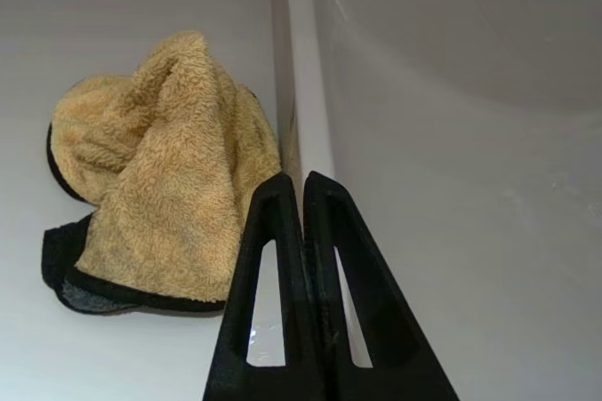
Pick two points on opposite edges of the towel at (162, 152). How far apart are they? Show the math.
Actual size ~ 12.6 cm
Endpoints: (156, 308), (168, 38)
Size in the image = sqrt((168 - 156)**2 + (308 - 38)**2) = 270 px
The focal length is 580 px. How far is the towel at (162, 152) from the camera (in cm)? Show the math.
Distance = focal length * actual size / size in the image = 580 * 12.6 / 270 = 27.1 cm
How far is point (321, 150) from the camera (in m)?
0.289
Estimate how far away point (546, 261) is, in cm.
37.7
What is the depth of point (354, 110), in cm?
40.8
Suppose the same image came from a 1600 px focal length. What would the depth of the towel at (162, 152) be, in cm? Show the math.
Distance = focal length * actual size / size in the image = 1600 * 12.6 / 270 = 74.7 cm
